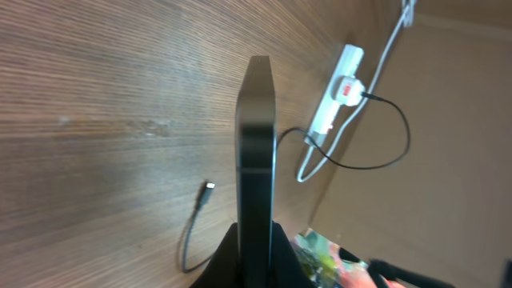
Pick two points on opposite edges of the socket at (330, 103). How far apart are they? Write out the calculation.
Actual span ≈ 18.8 cm
Edge pixels: (314, 139), (356, 47)
Span in pixels = √((356 - 314)² + (139 - 47)²) = 101 px
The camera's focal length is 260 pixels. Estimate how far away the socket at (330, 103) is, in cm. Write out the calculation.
Distance = focal length × actual span / span in pixels = 260 × 18.8 / 101 = 48.4 cm
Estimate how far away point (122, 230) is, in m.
0.247
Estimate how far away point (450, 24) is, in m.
0.717
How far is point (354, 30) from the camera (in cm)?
48.6
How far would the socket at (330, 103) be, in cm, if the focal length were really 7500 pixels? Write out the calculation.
Distance = focal length × actual span / span in pixels = 7500 × 18.8 / 101 = 1396.0 cm
